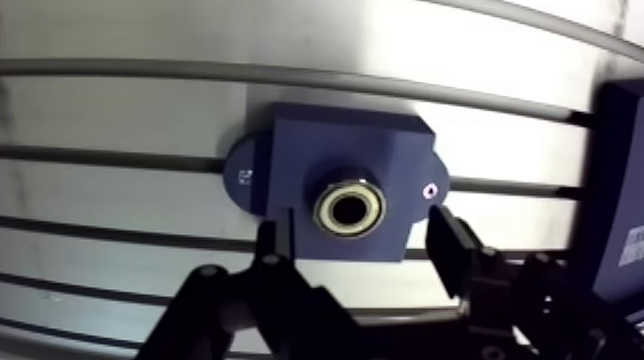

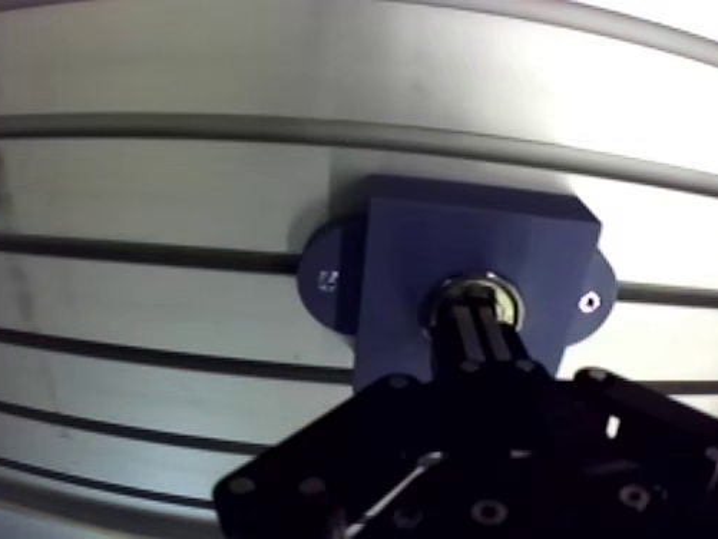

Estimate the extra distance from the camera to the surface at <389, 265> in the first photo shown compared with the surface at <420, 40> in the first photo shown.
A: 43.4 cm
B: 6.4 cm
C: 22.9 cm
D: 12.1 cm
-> B
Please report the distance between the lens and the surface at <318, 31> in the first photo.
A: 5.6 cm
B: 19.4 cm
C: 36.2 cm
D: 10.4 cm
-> B
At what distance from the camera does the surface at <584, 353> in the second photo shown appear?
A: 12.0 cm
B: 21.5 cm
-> B
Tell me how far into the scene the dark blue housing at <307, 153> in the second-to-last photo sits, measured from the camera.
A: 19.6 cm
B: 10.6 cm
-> A
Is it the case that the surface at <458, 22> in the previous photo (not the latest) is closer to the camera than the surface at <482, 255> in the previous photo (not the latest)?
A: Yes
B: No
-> B
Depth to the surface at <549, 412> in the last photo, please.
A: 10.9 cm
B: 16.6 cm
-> A
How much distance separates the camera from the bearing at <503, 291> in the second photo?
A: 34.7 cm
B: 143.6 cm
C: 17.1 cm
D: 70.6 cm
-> C
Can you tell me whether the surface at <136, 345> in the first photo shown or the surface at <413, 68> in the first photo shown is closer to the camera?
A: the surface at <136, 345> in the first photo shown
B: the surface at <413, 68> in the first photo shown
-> B
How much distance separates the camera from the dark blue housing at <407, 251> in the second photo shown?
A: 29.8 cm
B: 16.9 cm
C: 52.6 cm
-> B
